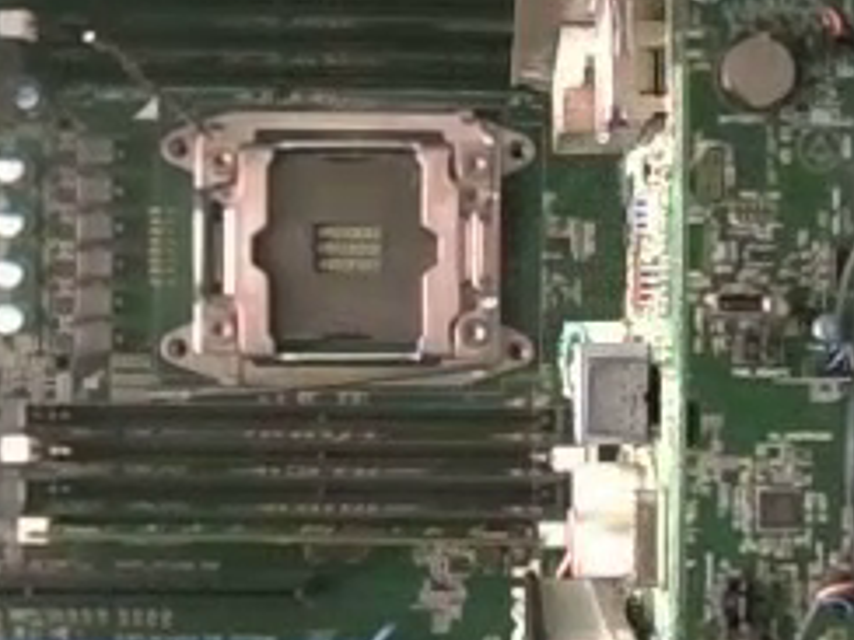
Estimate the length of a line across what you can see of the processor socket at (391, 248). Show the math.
Real size ≈ 8.3 cm
Edges: (197, 248), (498, 248)
Size in the image = 498 − 197 = 301 px
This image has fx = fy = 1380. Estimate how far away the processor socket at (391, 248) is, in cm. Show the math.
Distance = focal length × real size ÷ size in the image = 1380 × 8.3 ÷ 301 = 38.1 cm
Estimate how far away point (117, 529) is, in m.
0.379
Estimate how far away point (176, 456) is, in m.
0.382
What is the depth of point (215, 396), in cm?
38.3
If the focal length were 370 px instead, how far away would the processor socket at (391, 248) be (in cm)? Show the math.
Distance = focal length × real size ÷ size in the image = 370 × 8.3 ÷ 301 = 10.2 cm
